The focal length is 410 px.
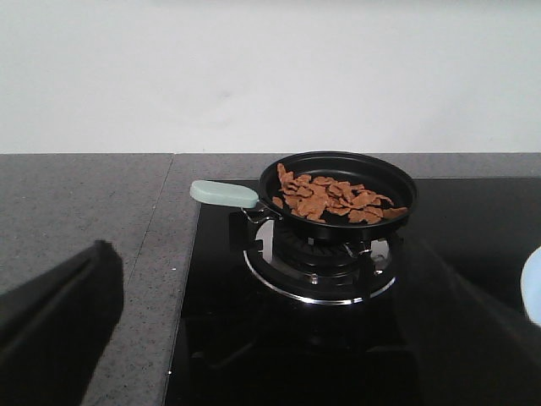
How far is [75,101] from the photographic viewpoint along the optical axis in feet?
2.132

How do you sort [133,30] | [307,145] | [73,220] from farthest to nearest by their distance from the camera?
[307,145] → [133,30] → [73,220]

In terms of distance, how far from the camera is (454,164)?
69.9 cm

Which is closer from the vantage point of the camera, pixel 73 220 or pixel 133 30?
pixel 73 220

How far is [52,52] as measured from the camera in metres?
0.610

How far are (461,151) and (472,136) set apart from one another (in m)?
0.032

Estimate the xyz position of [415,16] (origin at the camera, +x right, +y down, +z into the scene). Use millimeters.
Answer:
(212, -247, 616)

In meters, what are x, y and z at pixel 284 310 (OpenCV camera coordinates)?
(0.013, 0.121, 0.398)

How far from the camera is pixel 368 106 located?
685 millimetres

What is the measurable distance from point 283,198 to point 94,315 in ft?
1.263

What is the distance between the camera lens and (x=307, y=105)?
67.7 cm

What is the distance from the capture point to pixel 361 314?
39.7 cm

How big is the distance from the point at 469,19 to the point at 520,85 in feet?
0.492

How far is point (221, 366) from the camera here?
34.4 centimetres

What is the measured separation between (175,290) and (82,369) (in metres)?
0.357

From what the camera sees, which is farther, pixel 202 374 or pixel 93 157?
pixel 93 157

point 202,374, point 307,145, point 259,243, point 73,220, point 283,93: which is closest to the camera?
point 202,374

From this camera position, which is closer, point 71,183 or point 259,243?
point 259,243

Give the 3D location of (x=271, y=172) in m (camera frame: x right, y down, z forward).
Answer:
(0.001, -0.013, 0.471)

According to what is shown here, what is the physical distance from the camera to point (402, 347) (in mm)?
365

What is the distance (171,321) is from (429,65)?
1.759 ft

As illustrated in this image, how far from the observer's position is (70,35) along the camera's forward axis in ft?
1.969
